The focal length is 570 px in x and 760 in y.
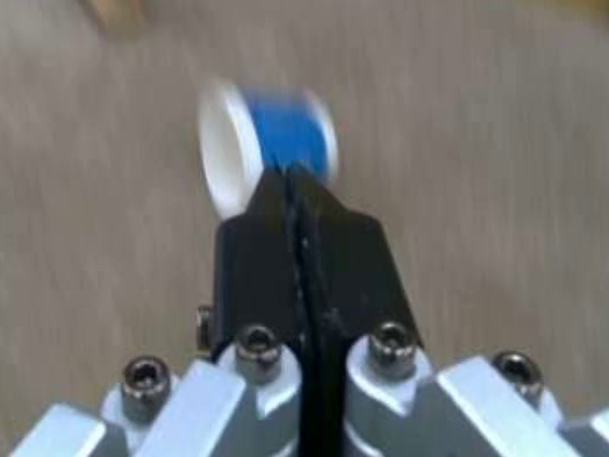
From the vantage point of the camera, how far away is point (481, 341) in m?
0.482

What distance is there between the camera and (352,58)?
0.646m

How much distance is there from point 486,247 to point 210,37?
33.2 cm

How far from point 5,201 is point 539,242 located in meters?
0.486

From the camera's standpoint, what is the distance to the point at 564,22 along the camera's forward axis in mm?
766

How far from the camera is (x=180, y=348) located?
421 mm

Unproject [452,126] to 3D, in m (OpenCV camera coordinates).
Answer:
(0.154, -0.082, 0.617)

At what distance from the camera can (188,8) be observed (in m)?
0.642

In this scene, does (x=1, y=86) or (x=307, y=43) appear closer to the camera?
(x=1, y=86)

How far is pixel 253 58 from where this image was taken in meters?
0.616

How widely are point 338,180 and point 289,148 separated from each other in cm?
6.5

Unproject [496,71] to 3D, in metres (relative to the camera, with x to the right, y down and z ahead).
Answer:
(0.222, -0.139, 0.684)

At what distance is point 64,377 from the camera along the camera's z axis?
0.393 meters

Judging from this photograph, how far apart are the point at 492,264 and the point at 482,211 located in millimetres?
49

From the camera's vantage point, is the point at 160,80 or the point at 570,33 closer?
the point at 160,80

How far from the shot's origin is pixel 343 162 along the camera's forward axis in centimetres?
55.8

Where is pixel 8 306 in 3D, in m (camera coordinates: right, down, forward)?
(-0.229, 0.045, 0.412)

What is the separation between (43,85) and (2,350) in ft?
0.755

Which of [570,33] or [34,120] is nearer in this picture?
[34,120]

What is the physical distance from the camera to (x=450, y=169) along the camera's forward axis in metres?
0.583

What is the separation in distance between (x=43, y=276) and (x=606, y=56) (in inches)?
27.01
